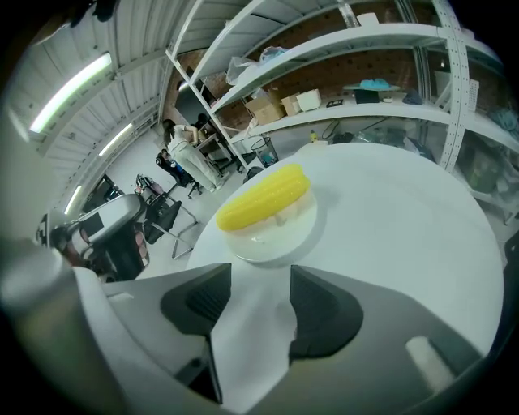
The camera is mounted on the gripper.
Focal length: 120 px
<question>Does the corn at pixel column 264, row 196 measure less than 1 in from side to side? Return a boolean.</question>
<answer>False</answer>
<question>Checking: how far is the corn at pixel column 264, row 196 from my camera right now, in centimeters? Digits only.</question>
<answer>15.0</answer>
